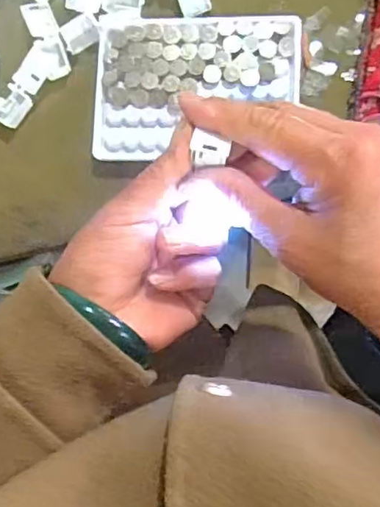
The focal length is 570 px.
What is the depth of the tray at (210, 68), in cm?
36.5
